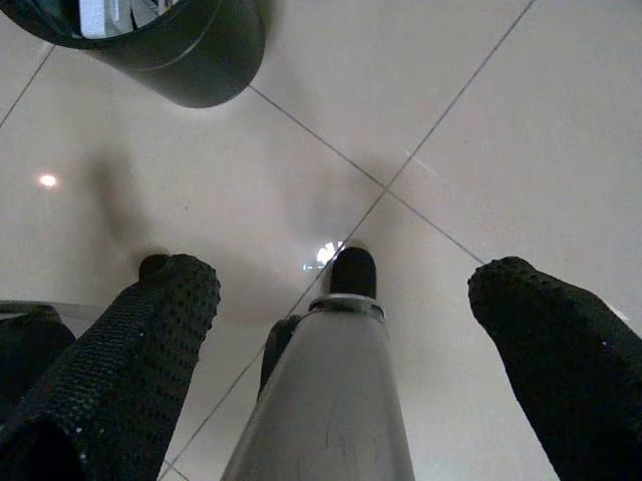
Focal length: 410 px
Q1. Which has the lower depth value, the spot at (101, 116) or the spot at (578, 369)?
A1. The spot at (578, 369).

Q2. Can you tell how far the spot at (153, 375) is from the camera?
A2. ~69 mm.

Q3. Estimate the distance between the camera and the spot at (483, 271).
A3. ~105 mm.

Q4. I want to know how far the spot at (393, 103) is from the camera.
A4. ~606 mm.

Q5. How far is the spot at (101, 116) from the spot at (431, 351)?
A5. ~642 mm.

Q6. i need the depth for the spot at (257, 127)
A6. ~627 mm.

